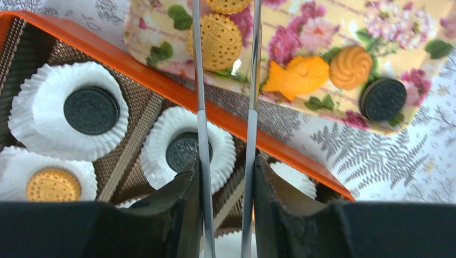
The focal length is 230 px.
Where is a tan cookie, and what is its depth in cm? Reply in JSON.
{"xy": [220, 33], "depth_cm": 19.9}
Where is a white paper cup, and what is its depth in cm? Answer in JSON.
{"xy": [40, 127], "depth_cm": 21.2}
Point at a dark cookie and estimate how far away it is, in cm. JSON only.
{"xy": [91, 106], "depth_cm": 20.7}
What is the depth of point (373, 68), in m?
0.236
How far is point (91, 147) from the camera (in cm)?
22.4
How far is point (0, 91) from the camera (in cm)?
17.3
